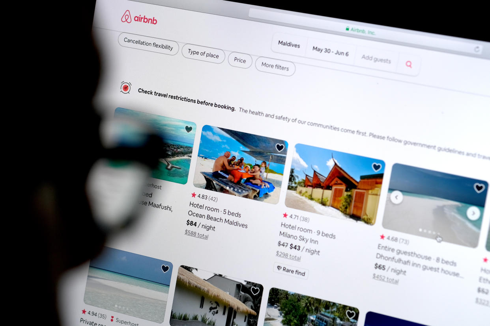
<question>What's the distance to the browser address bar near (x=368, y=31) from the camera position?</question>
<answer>The z-distance from the camera to the browser address bar near (x=368, y=31) is 24.7 cm.</answer>
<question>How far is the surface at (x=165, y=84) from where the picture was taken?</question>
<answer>In camera coordinates, the surface at (x=165, y=84) has a depth of 26.3 cm.</answer>
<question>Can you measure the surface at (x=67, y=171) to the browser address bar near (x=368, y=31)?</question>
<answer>The segment joining the surface at (x=67, y=171) and the browser address bar near (x=368, y=31) has a length of 23.1 cm.</answer>
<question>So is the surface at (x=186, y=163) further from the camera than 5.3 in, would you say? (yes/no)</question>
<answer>yes</answer>
